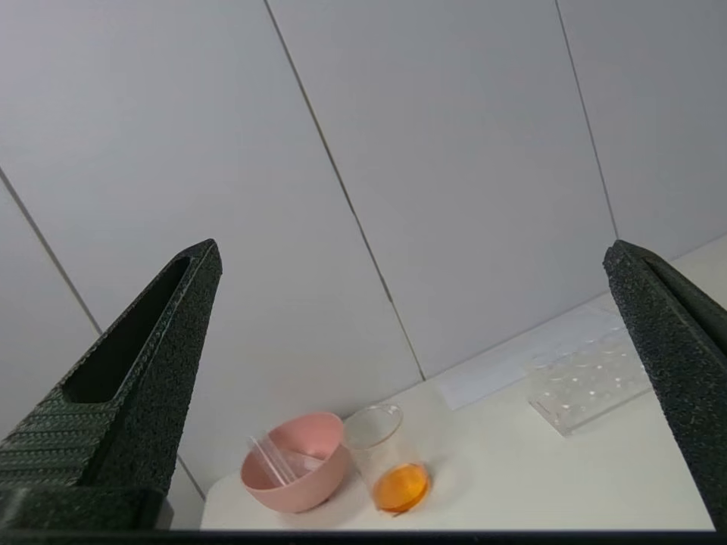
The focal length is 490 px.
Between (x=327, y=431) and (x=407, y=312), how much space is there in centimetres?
21.8

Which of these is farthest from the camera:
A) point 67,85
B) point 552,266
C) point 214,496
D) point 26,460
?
point 552,266

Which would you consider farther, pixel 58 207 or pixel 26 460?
pixel 58 207

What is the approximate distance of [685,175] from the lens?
2.639 ft

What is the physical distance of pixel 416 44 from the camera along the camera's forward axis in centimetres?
67.5

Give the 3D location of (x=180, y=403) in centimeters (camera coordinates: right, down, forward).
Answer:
(-3.5, 2.5, 9.5)

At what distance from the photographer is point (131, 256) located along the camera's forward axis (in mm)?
683

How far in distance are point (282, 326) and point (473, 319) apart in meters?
0.31

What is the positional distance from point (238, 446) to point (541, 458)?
473mm

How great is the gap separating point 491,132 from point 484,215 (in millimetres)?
125

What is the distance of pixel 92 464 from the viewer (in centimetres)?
6.6

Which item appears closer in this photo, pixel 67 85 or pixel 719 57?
pixel 67 85

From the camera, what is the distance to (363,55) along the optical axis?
26.27 inches

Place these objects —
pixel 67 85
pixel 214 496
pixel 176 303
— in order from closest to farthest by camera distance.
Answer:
1. pixel 176 303
2. pixel 67 85
3. pixel 214 496

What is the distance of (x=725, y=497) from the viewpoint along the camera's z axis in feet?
0.25

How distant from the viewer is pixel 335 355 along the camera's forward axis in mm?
778

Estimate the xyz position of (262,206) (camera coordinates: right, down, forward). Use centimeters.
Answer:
(-14.3, -9.4, 69.6)

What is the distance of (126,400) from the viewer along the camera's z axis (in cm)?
7.6

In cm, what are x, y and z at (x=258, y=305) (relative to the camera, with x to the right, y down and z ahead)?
(-15.6, 4.9, 73.2)

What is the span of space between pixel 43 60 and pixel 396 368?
0.65 metres

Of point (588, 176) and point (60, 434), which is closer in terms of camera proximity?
point (60, 434)

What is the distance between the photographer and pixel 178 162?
2.175 feet

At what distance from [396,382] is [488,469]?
264 mm
